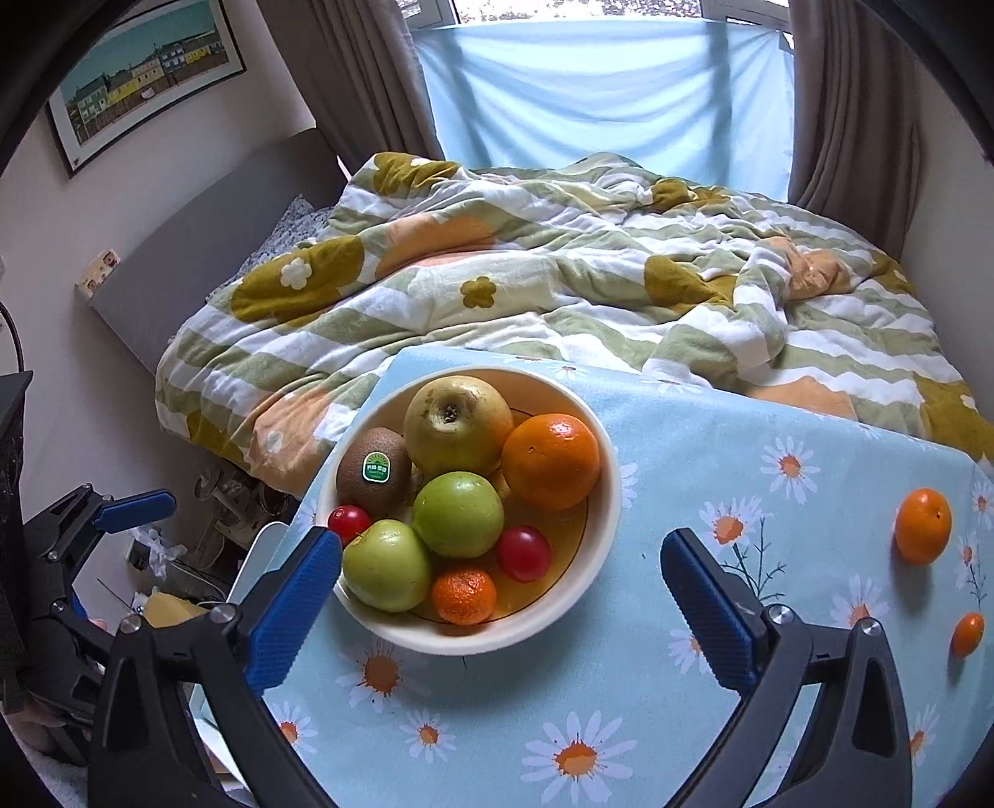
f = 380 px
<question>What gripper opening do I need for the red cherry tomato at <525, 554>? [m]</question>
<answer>approx. 0.032 m</answer>
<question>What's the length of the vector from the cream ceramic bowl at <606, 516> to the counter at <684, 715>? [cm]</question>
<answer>approx. 13.3 cm</answer>
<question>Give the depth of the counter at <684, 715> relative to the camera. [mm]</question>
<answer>approx. 150 mm</answer>
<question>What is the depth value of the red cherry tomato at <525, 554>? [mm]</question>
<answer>approx. 201 mm</answer>
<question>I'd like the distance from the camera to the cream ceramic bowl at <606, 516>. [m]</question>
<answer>approx. 0.200 m</answer>
